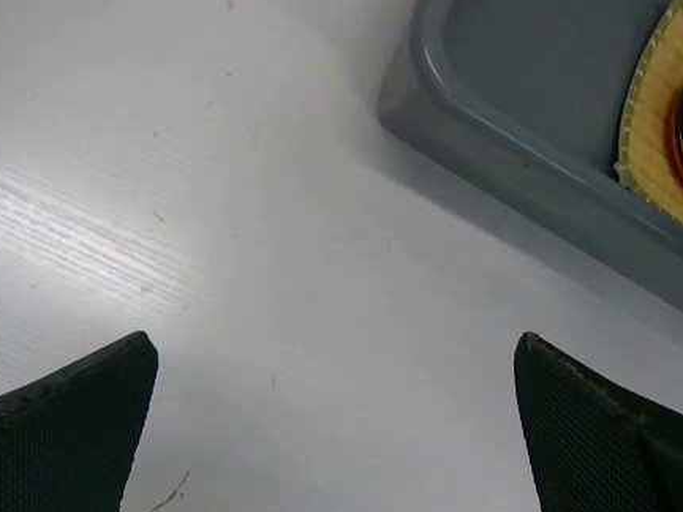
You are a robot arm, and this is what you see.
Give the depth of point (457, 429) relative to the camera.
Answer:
It's roughly 19.8 inches from the lens.
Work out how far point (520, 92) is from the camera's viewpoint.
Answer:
I'd say 21.6 inches.
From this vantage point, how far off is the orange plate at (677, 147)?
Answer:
22.8 inches from the camera.
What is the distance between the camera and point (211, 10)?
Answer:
Looks like 18.1 inches.
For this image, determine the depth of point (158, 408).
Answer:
The camera is 16.7 inches from point (158, 408).
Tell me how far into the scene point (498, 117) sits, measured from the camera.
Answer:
I'd estimate 14.6 inches.
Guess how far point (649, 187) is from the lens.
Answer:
It's roughly 22.8 inches from the lens.
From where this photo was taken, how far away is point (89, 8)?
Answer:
Its depth is about 17.0 inches.
